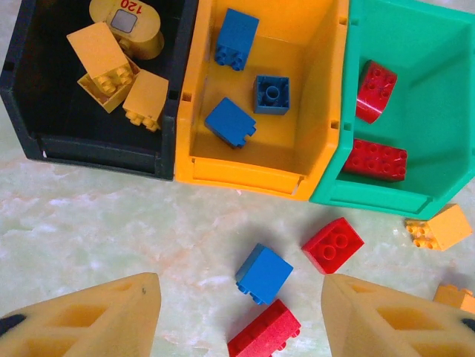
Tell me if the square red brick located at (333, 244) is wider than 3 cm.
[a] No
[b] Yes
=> b
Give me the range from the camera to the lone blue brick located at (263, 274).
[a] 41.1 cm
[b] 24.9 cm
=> b
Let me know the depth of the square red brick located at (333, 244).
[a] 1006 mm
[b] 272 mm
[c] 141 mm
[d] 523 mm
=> b
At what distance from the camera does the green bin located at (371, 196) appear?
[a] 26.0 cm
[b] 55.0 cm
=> a
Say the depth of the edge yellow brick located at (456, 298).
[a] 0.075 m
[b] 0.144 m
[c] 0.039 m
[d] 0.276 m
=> d
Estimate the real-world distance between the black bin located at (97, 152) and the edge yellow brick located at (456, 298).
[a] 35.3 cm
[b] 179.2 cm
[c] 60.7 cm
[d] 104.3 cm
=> a
